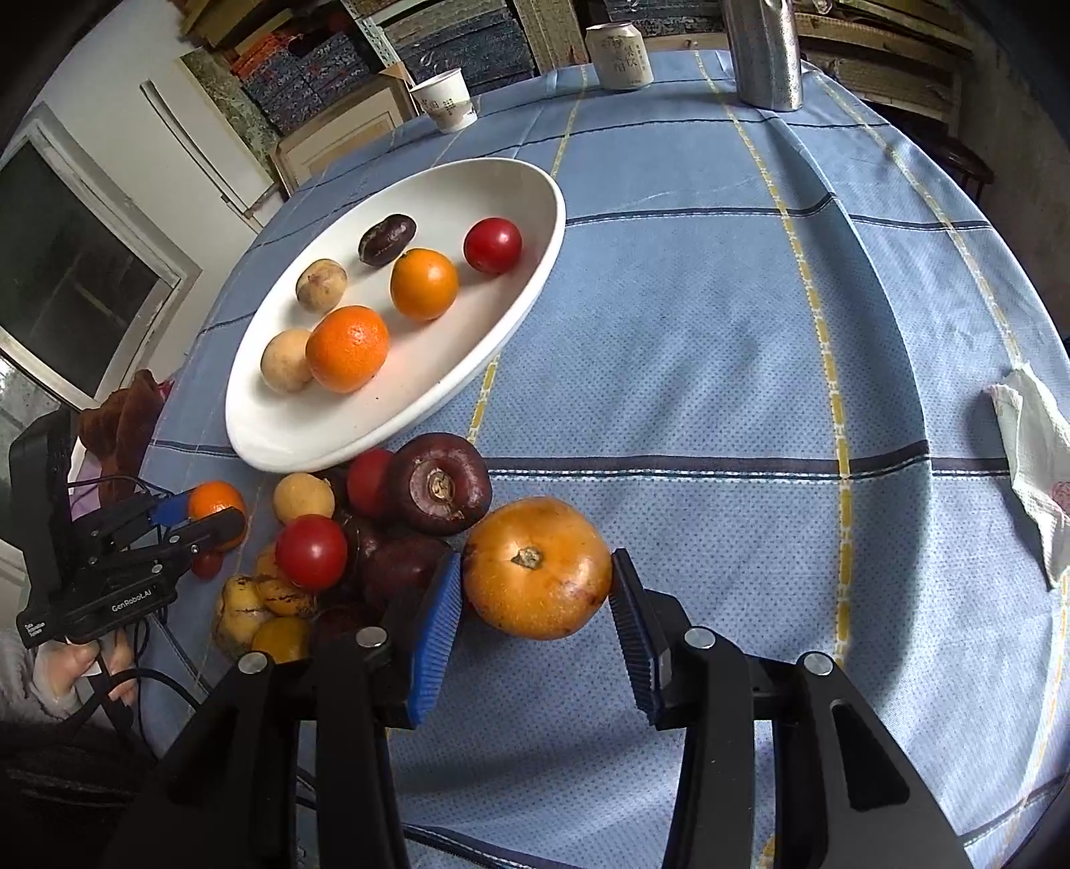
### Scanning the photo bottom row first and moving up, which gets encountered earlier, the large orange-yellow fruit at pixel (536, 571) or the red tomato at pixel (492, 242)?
the large orange-yellow fruit

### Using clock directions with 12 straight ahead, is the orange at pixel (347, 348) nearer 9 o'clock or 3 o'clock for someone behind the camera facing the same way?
9 o'clock

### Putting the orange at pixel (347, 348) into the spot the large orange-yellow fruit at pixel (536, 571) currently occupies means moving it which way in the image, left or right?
right

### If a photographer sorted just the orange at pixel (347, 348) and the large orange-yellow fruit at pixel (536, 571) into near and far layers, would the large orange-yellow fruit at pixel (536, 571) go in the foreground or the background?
the foreground

